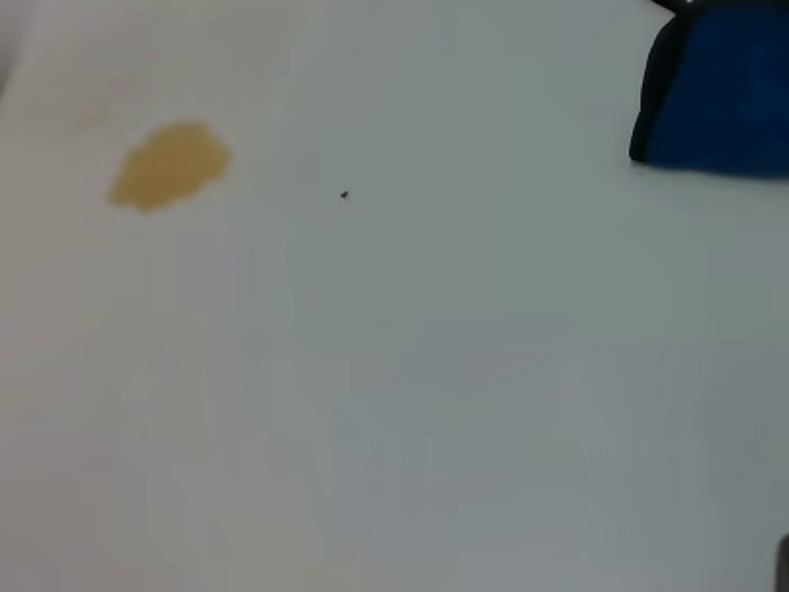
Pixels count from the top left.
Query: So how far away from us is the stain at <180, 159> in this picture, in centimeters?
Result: 61.8 cm
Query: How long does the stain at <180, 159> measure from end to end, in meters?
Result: 0.061 m
